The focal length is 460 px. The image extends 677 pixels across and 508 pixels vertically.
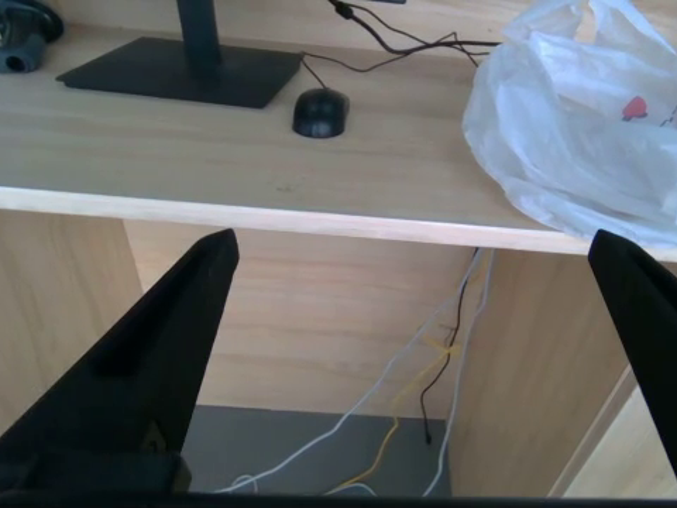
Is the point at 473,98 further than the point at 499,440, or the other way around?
the point at 499,440

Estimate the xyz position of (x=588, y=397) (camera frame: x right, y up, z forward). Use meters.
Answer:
(0.292, -0.168, 0.509)

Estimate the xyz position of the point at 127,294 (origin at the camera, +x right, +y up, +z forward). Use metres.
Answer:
(-0.444, -0.087, 1.016)

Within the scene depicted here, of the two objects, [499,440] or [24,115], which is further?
[499,440]

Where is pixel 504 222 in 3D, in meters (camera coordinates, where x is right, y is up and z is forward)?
(0.126, 0.024, 0.341)

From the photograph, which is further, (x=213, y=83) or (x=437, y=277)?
(x=437, y=277)

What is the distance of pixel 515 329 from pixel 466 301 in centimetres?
21.9

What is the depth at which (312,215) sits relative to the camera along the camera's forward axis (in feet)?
1.129

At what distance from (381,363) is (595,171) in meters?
0.914

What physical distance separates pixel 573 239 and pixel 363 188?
16.8cm

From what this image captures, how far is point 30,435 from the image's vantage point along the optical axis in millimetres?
71

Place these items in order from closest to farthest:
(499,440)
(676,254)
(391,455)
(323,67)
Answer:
(676,254) → (323,67) → (499,440) → (391,455)

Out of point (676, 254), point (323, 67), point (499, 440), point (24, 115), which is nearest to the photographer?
point (676, 254)

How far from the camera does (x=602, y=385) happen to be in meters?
0.482

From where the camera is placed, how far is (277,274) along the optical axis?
1017 mm

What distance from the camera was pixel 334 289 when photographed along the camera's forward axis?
102.6 centimetres

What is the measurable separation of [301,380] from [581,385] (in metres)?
0.801

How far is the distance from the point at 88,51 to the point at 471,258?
0.727m

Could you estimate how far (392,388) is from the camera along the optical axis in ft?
3.824

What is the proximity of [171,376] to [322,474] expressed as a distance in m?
1.169

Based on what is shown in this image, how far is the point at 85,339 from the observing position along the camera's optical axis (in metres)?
0.891

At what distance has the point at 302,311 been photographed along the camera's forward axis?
1.070m

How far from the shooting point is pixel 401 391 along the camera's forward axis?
116.8 centimetres
